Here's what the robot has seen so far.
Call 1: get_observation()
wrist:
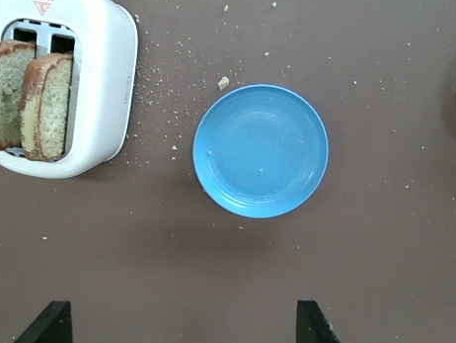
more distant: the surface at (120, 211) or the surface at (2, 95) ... The surface at (120, 211)
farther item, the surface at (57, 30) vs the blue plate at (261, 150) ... The blue plate at (261, 150)
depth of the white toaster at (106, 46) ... 16.2 inches
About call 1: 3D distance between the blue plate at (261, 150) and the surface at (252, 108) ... 2.5 inches
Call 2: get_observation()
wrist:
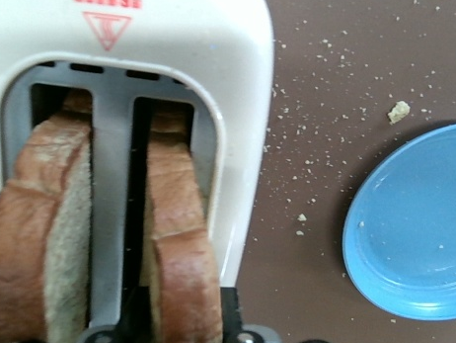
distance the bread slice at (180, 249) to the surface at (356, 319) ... 13.9 inches
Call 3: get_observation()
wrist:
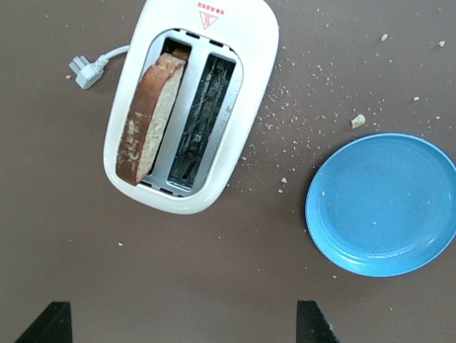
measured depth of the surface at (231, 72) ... 13.7 inches
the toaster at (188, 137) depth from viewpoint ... 14.4 inches
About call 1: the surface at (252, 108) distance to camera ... 22.2 inches
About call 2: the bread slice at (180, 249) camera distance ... 4.5 inches
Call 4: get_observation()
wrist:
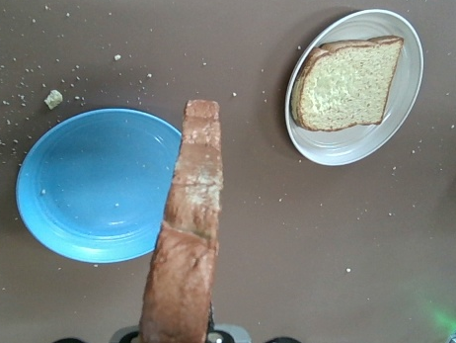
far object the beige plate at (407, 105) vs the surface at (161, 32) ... The beige plate at (407, 105)
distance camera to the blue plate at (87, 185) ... 16.5 inches
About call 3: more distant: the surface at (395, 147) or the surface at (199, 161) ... The surface at (395, 147)
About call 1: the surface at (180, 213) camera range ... 23.8 inches
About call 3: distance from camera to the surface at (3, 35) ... 19.5 inches
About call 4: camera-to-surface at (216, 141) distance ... 5.2 inches
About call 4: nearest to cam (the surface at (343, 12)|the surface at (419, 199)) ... The surface at (343, 12)
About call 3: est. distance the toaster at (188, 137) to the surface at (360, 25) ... 10.5 inches
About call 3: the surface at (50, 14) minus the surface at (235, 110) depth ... 5.6 inches
